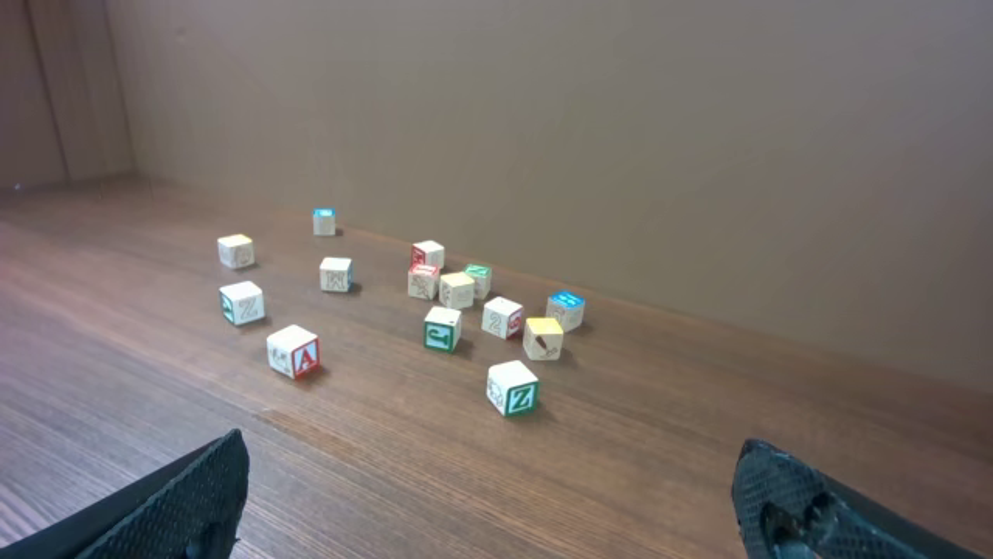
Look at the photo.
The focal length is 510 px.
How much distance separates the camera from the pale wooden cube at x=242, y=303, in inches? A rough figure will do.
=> Approx. 19 in
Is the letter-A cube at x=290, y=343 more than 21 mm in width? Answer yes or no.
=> Yes
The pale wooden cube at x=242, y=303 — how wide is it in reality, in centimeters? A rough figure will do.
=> Approx. 4 cm
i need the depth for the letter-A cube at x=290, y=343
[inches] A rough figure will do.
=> Approx. 16 in
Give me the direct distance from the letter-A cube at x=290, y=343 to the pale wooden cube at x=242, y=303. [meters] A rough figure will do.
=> Approx. 0.10 m
